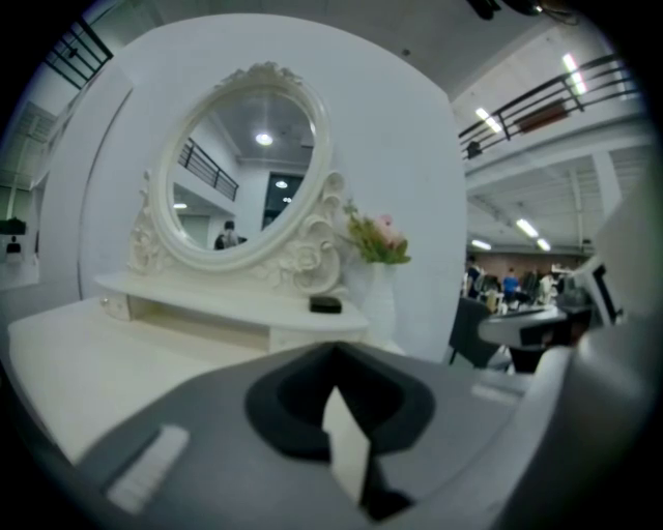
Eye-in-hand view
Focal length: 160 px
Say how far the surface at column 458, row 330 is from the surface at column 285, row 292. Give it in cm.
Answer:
Roughly 113.9 centimetres in a straight line.
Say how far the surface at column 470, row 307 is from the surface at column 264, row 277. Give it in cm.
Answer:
Roughly 110.1 centimetres in a straight line.
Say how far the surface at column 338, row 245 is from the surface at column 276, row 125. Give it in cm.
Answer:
Roughly 43.6 centimetres in a straight line.
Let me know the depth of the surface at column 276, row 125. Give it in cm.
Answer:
It's 37.8 centimetres away.
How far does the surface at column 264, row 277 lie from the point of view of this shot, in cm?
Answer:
The camera is 35.5 centimetres from the surface at column 264, row 277.
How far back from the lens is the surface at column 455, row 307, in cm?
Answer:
Estimated at 56.2 centimetres.
